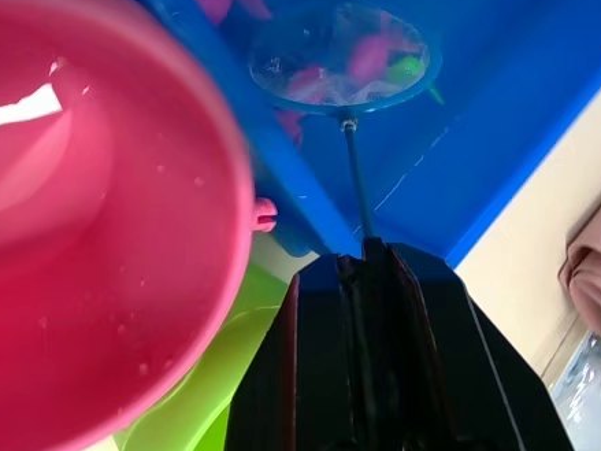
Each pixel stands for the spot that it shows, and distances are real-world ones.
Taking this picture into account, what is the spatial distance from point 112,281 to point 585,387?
0.53 m

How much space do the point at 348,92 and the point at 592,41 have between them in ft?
0.60

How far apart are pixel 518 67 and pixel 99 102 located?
216 mm

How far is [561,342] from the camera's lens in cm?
52.1

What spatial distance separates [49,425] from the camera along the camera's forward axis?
0.430 ft

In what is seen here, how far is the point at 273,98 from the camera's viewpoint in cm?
16.5

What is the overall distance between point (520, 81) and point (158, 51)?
0.22 m

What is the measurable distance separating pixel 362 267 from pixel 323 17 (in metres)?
0.13

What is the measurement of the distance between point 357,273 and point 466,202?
7.11 inches

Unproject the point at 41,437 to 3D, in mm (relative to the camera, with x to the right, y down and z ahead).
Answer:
(-59, 49, 127)

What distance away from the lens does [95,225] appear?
18.2cm

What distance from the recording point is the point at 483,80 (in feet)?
0.92

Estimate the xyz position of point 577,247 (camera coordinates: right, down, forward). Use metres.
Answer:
(0.232, 0.018, 0.435)

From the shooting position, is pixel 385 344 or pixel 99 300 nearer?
pixel 385 344

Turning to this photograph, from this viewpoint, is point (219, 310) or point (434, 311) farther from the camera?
point (219, 310)

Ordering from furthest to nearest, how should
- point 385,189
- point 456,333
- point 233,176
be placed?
point 385,189 > point 233,176 > point 456,333

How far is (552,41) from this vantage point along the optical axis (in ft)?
0.92

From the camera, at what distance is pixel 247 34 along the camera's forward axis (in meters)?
0.20

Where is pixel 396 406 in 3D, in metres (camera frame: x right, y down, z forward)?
(0.012, 0.023, 0.068)

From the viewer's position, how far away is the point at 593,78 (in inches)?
10.18

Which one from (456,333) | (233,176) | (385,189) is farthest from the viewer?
(385,189)

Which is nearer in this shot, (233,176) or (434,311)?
(434,311)

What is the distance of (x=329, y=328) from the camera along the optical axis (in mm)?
67
